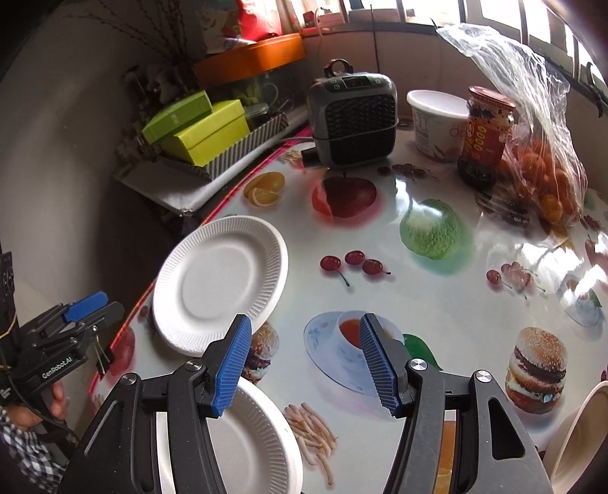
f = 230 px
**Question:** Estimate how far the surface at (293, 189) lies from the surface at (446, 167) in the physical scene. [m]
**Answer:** 0.234 meters.

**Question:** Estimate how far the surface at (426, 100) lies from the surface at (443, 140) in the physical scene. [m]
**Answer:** 0.065 meters.

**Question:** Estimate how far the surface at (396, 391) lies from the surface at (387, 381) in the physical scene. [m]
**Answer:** 0.007 meters.

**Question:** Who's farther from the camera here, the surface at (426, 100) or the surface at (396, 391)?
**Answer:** The surface at (426, 100).

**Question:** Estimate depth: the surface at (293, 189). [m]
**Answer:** 0.315 meters.

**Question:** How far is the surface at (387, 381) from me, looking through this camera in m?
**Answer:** 0.072 meters.

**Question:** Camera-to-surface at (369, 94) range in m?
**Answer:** 0.216 meters.

